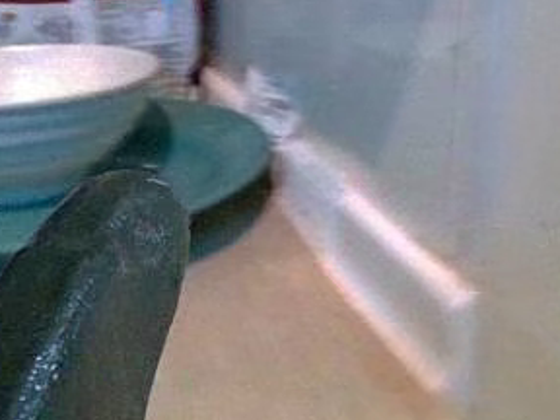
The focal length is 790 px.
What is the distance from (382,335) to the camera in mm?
291

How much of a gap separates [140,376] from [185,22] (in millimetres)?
467

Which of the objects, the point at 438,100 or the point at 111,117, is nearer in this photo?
the point at 438,100

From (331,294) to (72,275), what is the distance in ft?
0.824

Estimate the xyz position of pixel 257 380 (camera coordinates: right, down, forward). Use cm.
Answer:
(-0.7, 5.7, 27.0)

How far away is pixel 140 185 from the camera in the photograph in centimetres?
9.5

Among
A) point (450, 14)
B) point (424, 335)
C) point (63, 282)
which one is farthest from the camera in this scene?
point (424, 335)

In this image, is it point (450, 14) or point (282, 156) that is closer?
point (450, 14)

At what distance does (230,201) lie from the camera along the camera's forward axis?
0.414m

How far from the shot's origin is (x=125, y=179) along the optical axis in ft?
0.310

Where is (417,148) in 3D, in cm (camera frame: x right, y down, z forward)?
(4.9, -2.2, 27.9)

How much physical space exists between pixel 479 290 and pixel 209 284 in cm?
12.3

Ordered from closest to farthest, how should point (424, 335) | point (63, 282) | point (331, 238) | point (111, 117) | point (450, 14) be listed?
point (63, 282) → point (450, 14) → point (424, 335) → point (331, 238) → point (111, 117)

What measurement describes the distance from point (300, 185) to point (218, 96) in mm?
175

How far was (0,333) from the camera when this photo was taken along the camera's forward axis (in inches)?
2.69

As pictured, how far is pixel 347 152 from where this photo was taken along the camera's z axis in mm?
343

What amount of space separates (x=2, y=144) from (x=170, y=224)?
0.958 feet

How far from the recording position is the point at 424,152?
10.74 inches

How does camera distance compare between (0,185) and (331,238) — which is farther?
(0,185)

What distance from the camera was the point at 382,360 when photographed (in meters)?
0.276

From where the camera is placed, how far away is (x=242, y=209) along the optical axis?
0.406 metres

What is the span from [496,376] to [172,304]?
0.196 metres

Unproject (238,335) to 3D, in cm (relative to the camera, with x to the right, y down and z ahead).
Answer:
(-1.5, 4.6, 29.7)
